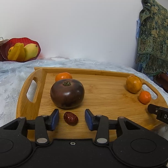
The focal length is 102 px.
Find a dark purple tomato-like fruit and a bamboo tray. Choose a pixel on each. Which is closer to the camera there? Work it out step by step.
Dark purple tomato-like fruit: at (67, 93), depth ~ 17.2 cm
Bamboo tray: at (107, 98), depth ~ 23.3 cm
Depths: 17.2 < 23.3
Closer: dark purple tomato-like fruit
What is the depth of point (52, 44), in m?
0.59
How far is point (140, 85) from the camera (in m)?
0.24
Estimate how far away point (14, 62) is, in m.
0.34
